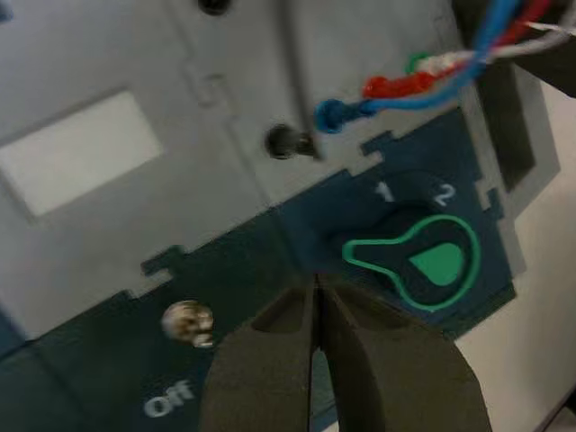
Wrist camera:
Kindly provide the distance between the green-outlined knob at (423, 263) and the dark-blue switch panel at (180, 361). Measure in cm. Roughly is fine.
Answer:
Around 11 cm, point to point.
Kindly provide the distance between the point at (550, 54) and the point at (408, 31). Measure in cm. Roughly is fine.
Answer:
Around 5 cm, point to point.
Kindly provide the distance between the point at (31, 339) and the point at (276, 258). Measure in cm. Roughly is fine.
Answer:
Around 9 cm, point to point.
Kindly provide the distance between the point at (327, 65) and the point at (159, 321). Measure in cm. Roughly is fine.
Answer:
Around 12 cm, point to point.
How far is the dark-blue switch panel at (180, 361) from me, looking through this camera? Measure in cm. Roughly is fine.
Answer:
It's roughly 16 cm from the lens.
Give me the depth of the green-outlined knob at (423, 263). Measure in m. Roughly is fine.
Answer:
I'd estimate 0.16 m.
